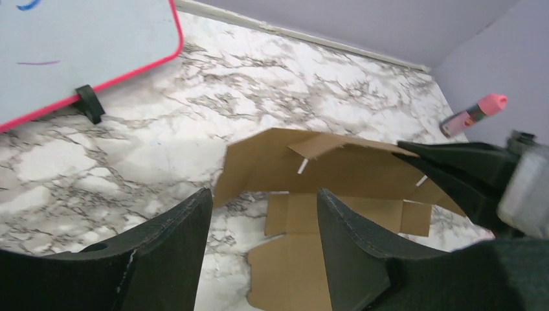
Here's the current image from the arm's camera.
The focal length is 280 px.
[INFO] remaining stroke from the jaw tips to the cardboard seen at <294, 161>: 9.8 cm
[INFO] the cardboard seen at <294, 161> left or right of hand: right
